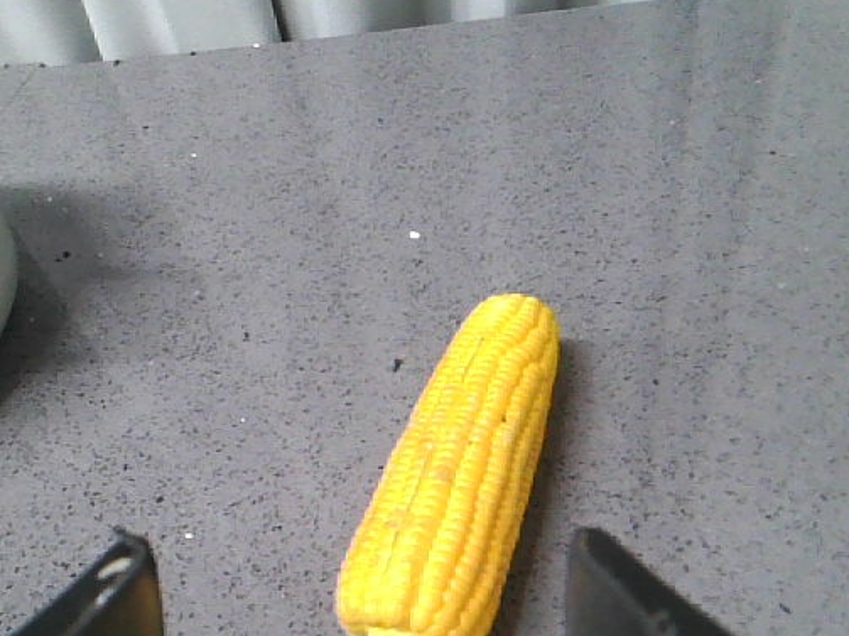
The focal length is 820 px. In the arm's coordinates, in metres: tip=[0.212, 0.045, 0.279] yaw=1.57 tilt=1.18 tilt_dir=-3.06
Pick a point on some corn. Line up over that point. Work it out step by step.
Corn: at (424, 569)
Where the gripper would land: below the image
Error right in the image: about -0.002 m
Error up in the image: about 0.077 m
Image right, in the arm's axes = (cos(yaw), sin(yaw)) = (cos(1.57), sin(1.57)) = (0.001, 1.000)
Image up, in the arm's axes = (-sin(yaw), cos(yaw)) = (-1.000, 0.001)
Move = error right * image right + error up * image up = -0.002 * (0.001, 1.000) + 0.077 * (-1.000, 0.001) = (-0.077, -0.002) m
New position = tip + move = (0.212, 0.045) + (-0.077, -0.002) = (0.135, 0.043) m
Length of the move = sqrt((-0.077)^2 + (-0.002)^2) = 0.077 m
Already lined up (within 0.02 m)? 0.077 >= 0.02, so no
